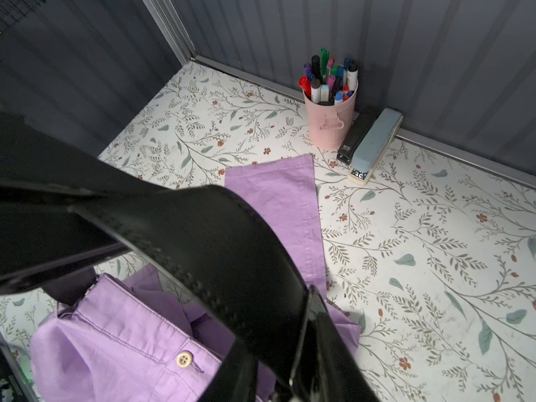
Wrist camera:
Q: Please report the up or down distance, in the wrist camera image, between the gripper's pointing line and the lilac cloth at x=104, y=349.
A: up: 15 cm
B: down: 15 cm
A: B
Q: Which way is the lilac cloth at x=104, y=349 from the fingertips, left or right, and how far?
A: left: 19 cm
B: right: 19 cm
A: A
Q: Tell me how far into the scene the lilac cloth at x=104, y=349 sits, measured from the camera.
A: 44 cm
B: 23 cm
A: B
